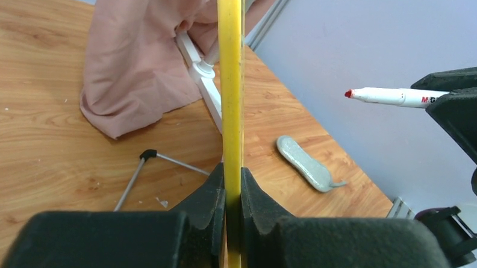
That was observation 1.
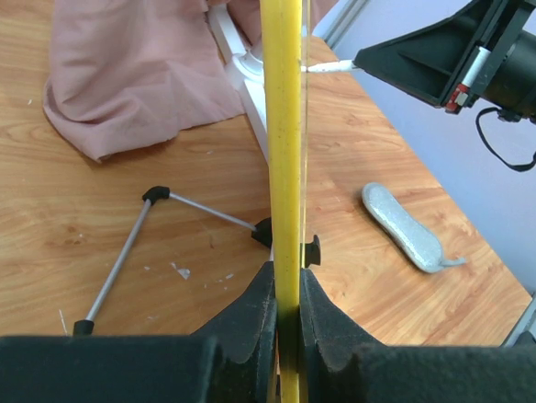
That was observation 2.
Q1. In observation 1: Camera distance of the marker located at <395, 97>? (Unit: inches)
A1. 5.3

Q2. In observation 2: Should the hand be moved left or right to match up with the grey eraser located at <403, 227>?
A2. right

